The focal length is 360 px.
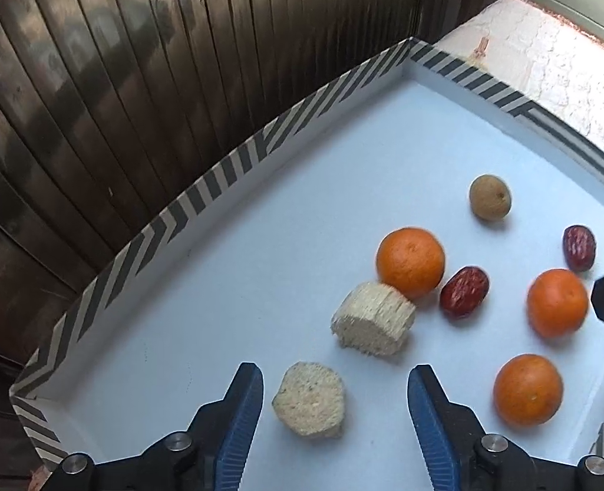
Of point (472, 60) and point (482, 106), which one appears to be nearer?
point (482, 106)

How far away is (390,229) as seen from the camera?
0.19 meters

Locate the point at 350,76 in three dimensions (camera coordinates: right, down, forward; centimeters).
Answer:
(2.7, -10.4, 20.4)

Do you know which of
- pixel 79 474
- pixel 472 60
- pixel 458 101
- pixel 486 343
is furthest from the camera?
pixel 472 60

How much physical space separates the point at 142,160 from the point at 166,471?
0.23m

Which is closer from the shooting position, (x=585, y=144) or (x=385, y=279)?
(x=385, y=279)

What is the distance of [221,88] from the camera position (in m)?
0.28

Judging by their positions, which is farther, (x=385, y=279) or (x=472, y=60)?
(x=472, y=60)

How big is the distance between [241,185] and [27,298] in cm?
16.8

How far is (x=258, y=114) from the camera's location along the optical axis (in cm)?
34.2

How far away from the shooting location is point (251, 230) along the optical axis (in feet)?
0.62

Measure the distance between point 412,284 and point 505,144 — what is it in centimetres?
14.5

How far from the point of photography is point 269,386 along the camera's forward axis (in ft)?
0.49

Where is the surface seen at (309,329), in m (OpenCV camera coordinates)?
(0.003, 0.038, 0.162)

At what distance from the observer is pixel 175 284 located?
176mm

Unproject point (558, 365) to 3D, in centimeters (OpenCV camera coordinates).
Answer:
(12.9, 5.7, 14.2)

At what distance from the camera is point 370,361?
153 millimetres

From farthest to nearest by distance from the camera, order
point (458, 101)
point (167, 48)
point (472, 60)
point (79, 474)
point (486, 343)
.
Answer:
point (472, 60), point (458, 101), point (167, 48), point (486, 343), point (79, 474)

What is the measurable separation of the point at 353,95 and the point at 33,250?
0.23m

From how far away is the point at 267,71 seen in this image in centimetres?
31.5

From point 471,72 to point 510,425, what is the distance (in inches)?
8.68

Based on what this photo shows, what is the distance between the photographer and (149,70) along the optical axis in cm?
21.0

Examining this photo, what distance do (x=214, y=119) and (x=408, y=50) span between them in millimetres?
166
